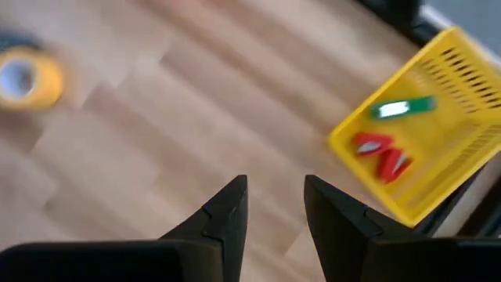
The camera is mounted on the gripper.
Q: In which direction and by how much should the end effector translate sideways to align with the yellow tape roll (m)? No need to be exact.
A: Left: 0.25m.
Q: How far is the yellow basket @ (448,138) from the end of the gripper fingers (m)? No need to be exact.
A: Approx. 0.27m.
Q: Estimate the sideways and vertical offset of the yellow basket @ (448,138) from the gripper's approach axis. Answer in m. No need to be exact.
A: Right: 0.20m and down: 0.04m.
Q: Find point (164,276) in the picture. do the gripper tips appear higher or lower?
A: Higher.
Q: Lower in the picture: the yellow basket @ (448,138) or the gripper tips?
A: The gripper tips.
